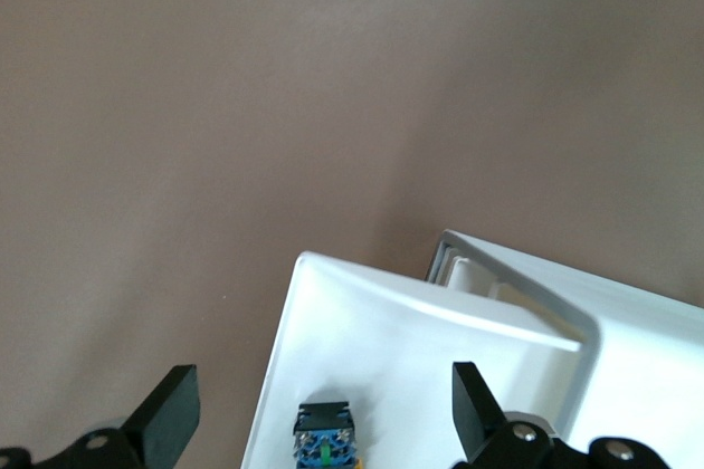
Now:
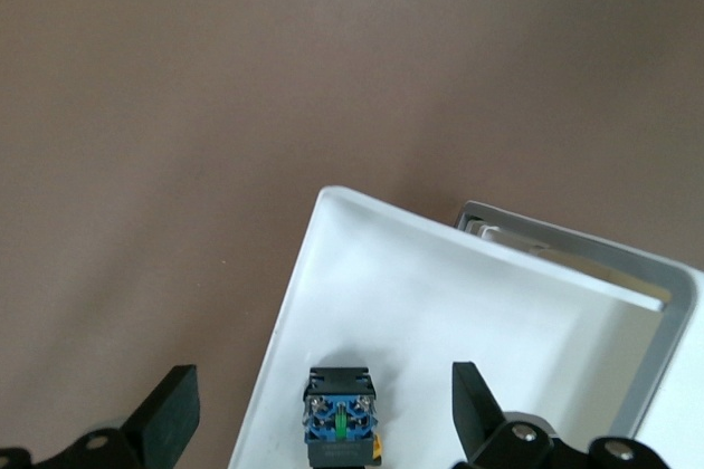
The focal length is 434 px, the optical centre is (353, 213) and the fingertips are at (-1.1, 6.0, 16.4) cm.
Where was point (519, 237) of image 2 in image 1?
[485, 270]
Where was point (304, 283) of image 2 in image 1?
[289, 334]
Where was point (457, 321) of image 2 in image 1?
[423, 358]
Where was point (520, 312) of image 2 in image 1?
[477, 348]
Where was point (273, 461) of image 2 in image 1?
out of view
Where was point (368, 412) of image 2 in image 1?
[348, 442]
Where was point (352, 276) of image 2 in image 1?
[331, 326]
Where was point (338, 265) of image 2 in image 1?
[318, 317]
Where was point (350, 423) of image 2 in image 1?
[333, 452]
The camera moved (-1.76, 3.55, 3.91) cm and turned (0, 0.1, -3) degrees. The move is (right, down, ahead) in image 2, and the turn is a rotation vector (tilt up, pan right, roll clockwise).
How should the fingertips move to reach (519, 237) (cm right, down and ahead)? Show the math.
In image 1: (485, 270)
Lens distortion: small
With the camera's turn undone = (485, 270) rotated by (0, -0.1, 3) degrees = (481, 277)
Parallax in y = 277 - 237 = 40 px
Pixels from centre = 277 - 213 = 64 px
Depth = (focal length · move down - pixels from centre · move ahead) / parallax = (434 · 3.55 - 64 · 3.91) / 40 = (1540.7 - 250.24) / 40 = 1290.46 / 40 = 32.3 cm
Right of the camera = (x - centre x) · depth / focal length = (519 - 353) · 32.3 / 434 = 12.4 cm
Down from the camera = (y - centre y) · depth / focal length = (237 - 213) · 32.3 / 434 = 1.8 cm
From the fingertips = (right, down, depth) - fingertips = (12.4, 1.8, 32.3) - (-1.1, 6.0, 16.4) = (13.5, -4.2, 15.9) cm
Between the fingers? no
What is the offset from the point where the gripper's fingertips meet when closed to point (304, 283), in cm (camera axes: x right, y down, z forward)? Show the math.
In image 1: (289, 334)
Lens distortion: small
With the camera's turn undone = (289, 334) rotated by (0, -0.1, 3) degrees = (282, 330)
Parallax in y = 330 - 283 = 47 px
Pixels from centre = 330 - 213 = 117 px
Depth = (focal length · move down - pixels from centre · move ahead) / parallax = (434 · 3.55 - 117 · 3.91) / 47 = (1540.7 - 457.47) / 47 = 1083.23 / 47 = 23.0 cm
Right of the camera = (x - centre x) · depth / focal length = (304 - 353) · 23.0 / 434 = -2.6 cm
Down from the camera = (y - centre y) · depth / focal length = (283 - 213) · 23.0 / 434 = 3.7 cm
From the fingertips = (right, down, depth) - fingertips = (-2.6, 3.7, 23.0) - (-1.1, 6.0, 16.4) = (-1.5, -2.3, 6.6) cm
Between the fingers? no
